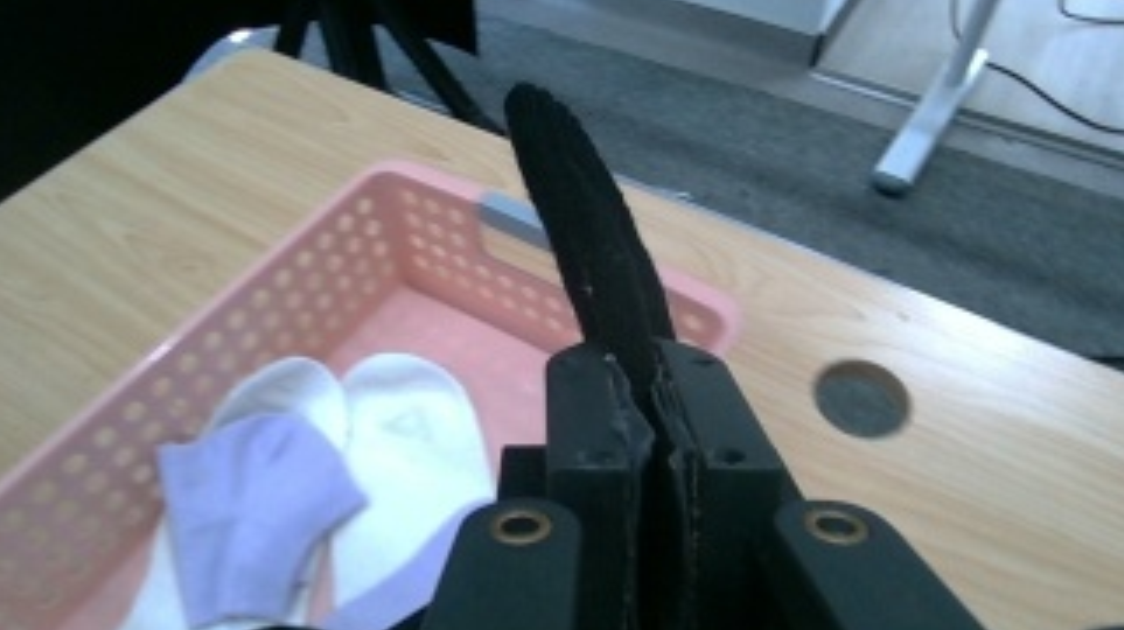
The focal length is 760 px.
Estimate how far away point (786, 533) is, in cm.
7.1
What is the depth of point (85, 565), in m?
0.331
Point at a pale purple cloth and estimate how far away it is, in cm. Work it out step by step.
Pixel: (260, 491)
Edge pixels: (169, 532), (363, 503)
Span in the image = √((363 − 169)² + (532 − 503)²) = 196 px
True span ≈ 8.3 cm
Depth = focal length × true span / span in the image = 760 × 8.3 / 196 = 32.2 cm
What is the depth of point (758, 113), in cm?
153.9
